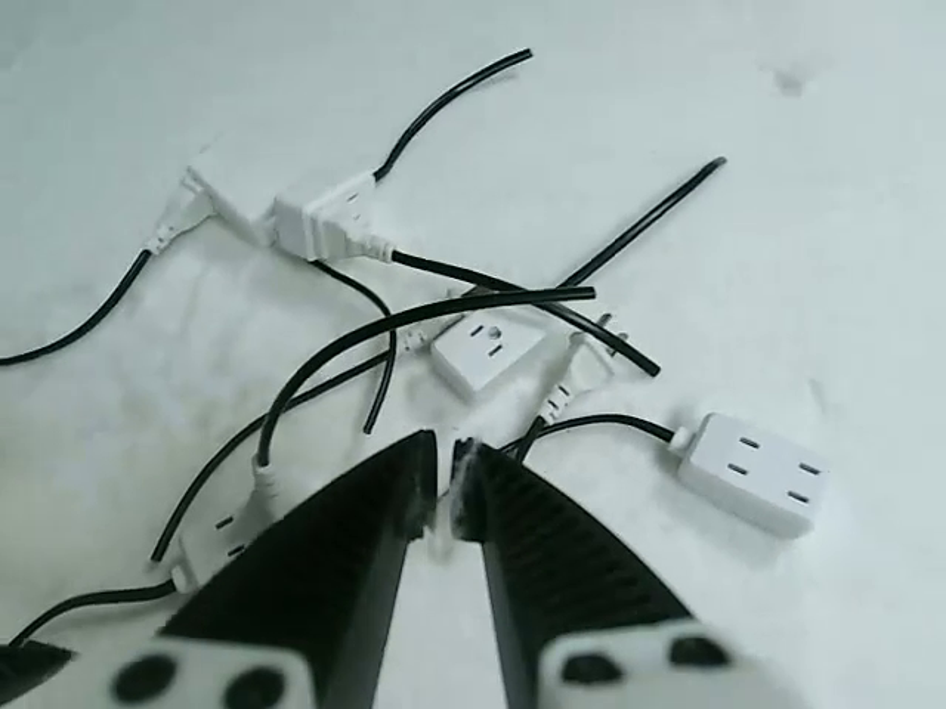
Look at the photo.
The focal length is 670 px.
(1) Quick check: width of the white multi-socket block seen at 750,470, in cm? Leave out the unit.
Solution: 3.2
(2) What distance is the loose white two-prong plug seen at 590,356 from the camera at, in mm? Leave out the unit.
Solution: 263
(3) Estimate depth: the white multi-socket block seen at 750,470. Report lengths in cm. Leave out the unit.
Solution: 23.9
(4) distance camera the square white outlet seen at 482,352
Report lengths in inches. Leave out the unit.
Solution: 10.4
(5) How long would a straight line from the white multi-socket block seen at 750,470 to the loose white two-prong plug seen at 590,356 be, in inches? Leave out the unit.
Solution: 2.7
